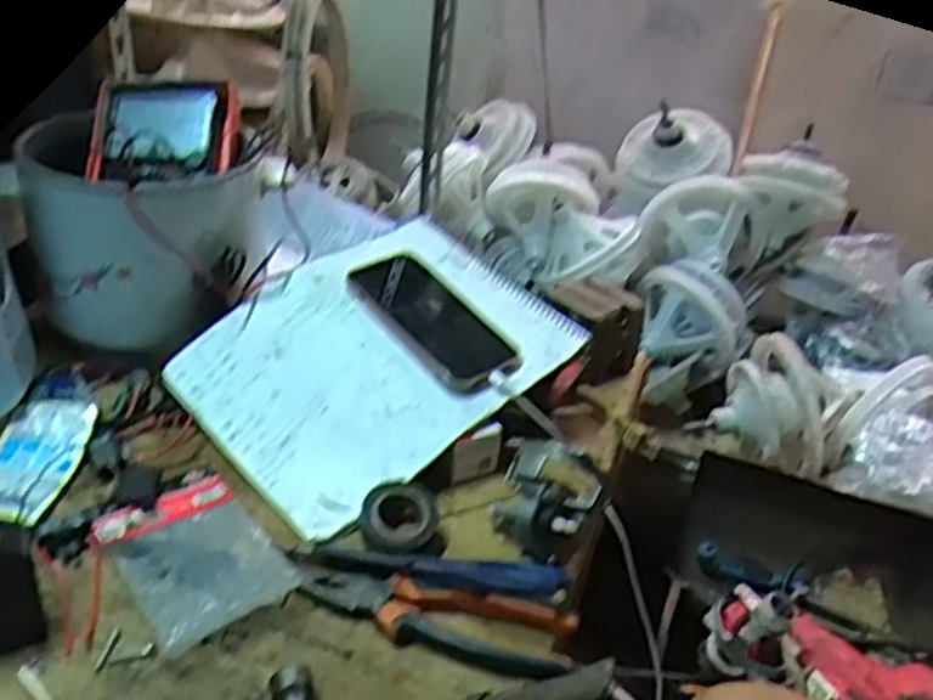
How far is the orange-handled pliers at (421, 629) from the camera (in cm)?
58.8
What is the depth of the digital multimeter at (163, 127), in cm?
82.7
